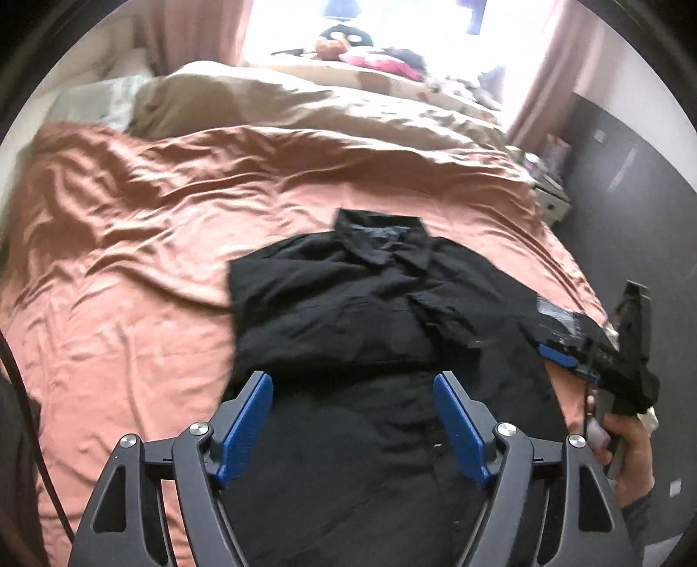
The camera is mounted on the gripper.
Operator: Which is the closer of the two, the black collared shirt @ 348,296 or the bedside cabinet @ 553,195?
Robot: black collared shirt
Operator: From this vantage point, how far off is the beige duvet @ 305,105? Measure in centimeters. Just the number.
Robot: 69.5
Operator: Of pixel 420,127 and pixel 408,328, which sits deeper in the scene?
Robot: pixel 420,127
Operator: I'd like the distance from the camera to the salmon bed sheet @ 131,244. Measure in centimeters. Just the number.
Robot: 37.7
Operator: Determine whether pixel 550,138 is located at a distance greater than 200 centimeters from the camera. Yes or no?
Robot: No.
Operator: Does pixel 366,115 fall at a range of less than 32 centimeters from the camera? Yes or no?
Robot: No.
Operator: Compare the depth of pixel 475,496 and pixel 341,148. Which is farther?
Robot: pixel 341,148
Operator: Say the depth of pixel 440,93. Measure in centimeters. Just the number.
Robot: 110.7
